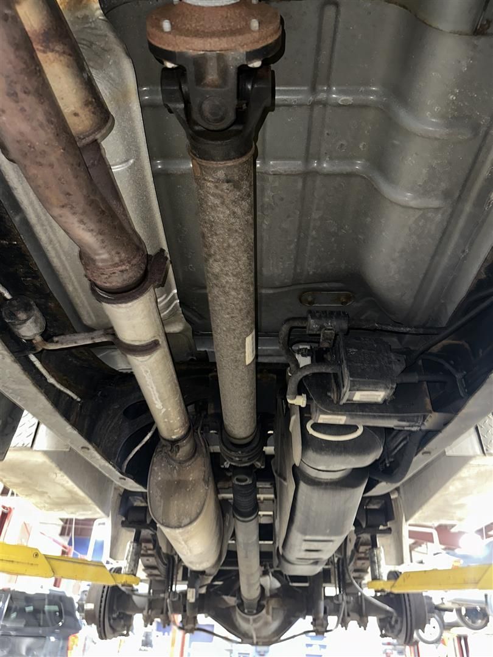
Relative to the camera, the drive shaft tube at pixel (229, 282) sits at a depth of 1.39 meters.
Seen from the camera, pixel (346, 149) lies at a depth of 1.52 meters.
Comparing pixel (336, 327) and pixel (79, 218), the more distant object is pixel (336, 327).
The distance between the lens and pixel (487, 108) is 1.35 meters.
